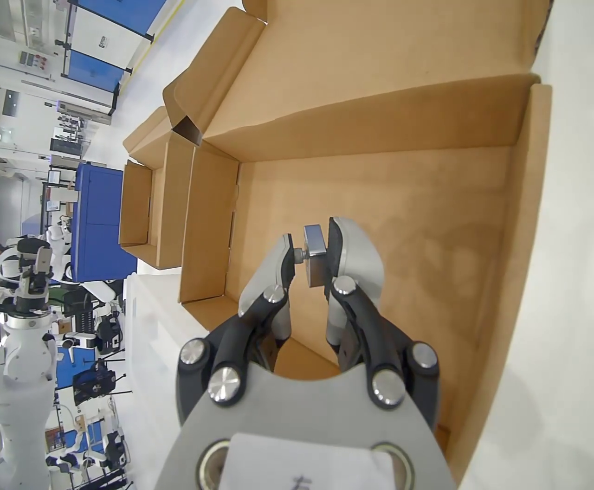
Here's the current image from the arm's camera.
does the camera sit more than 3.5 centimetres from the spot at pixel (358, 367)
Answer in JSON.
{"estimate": true}
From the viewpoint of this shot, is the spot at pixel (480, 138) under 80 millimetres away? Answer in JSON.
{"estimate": false}
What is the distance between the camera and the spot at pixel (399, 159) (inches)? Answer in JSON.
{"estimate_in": 7.4}
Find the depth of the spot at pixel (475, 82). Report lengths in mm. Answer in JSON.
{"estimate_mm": 103}
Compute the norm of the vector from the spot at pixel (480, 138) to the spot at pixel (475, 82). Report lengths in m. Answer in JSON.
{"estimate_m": 0.047}
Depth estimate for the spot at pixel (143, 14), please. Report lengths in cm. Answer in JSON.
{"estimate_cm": 305.5}
